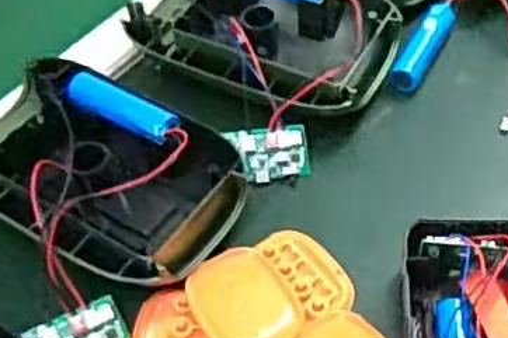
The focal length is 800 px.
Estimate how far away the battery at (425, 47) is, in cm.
50.4
